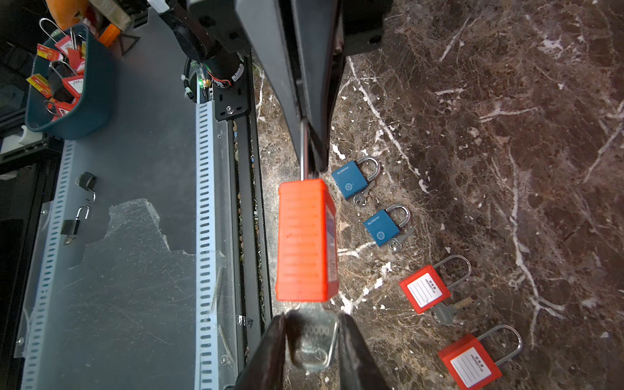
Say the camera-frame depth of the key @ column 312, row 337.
0.089 meters, roughly.
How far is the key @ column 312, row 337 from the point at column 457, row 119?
Approximately 0.358 meters.
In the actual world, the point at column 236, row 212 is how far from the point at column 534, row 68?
Roughly 0.490 meters.
